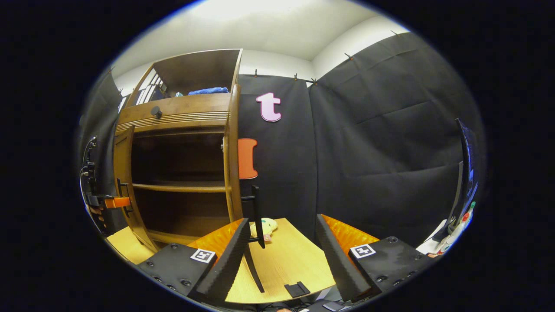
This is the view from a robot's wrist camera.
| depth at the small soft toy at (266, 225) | 74 cm. |
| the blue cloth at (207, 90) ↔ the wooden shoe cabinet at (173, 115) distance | 18 cm. |
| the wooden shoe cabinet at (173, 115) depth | 36 cm. |
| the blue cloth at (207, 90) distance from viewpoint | 44 cm. |
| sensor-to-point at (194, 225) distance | 58 cm. |
